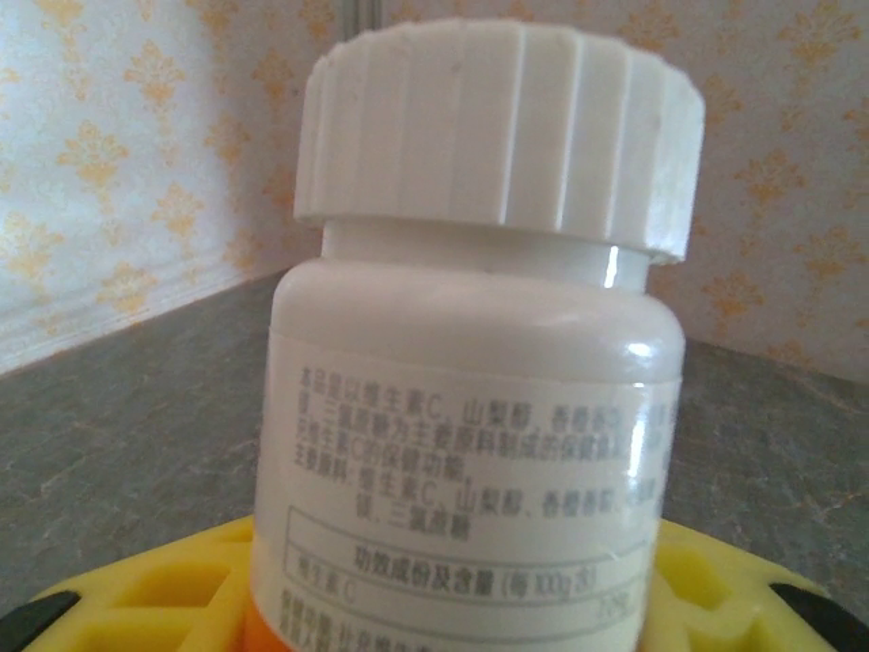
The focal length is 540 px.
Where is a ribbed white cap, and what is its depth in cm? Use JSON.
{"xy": [498, 122], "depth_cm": 4.8}
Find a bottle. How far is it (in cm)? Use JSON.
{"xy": [475, 372], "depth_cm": 4.7}
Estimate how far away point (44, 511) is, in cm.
31.2
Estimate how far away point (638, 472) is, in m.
0.053
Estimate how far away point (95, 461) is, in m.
0.351
